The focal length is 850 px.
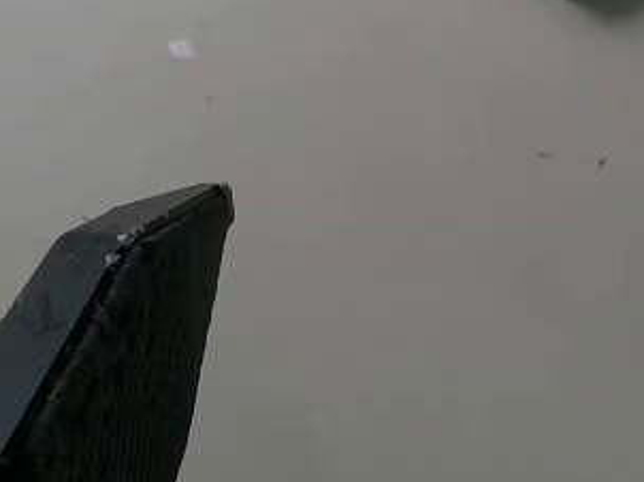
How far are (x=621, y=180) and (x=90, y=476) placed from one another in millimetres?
175

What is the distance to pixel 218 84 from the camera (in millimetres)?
205

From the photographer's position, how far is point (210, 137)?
19.5cm

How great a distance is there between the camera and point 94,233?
0.272ft

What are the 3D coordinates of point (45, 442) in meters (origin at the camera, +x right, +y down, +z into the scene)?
(-0.019, 0.014, 0.064)

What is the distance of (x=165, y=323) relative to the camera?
82mm

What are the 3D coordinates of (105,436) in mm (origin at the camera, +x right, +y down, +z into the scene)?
(-17, 15, 72)

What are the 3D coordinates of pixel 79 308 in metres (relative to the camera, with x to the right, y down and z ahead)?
(-0.019, 0.005, 0.071)

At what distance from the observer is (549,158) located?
8.36 inches

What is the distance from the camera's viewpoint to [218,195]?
0.339 feet

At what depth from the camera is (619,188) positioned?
0.210 metres

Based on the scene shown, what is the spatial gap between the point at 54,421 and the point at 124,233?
2.1 centimetres

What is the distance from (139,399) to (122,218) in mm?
20

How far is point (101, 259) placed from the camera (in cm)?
7.7

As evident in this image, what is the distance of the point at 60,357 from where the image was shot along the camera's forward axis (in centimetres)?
6.7
